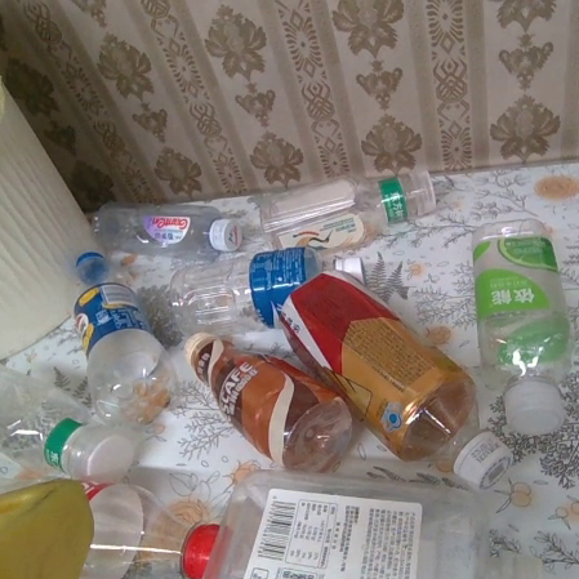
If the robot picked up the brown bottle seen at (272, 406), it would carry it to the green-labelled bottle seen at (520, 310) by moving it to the right in the frame.
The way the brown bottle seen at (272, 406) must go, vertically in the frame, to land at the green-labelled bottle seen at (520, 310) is up.
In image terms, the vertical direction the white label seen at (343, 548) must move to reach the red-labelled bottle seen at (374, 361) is up.
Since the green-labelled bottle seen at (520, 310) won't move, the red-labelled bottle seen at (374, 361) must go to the right in the image to meet it.
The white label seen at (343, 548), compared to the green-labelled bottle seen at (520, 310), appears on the left side in the image.
